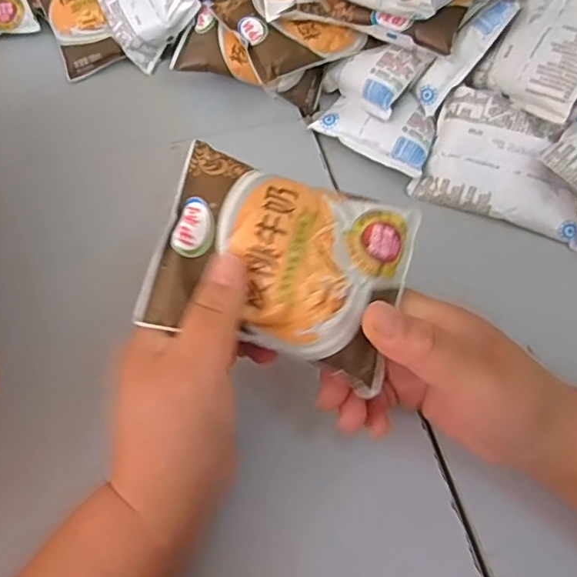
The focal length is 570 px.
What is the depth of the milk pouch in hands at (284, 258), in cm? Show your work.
Opposite edges: (167, 221), (400, 299)
Real span ≈ 12.2 cm
Span in pixels = √((400 − 167)² + (299 − 221)²) = 246 px
Depth = focal length × real span ÷ span in pixels = 570 × 12.2 ÷ 246 = 28.3 cm
